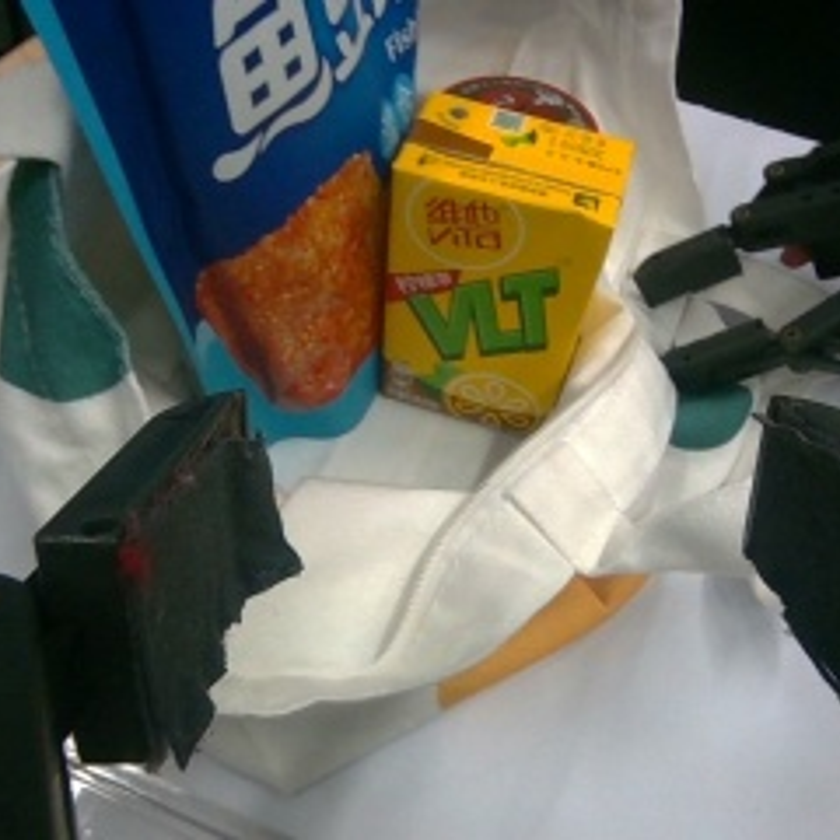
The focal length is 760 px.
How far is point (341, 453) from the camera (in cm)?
27.8
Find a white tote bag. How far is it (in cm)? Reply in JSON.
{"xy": [446, 544], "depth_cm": 19.9}
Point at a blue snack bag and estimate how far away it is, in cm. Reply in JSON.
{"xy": [218, 141], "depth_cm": 16.1}
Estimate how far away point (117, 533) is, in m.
0.07
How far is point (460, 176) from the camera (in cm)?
20.6
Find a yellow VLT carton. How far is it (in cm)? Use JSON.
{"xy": [498, 264], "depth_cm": 22.3}
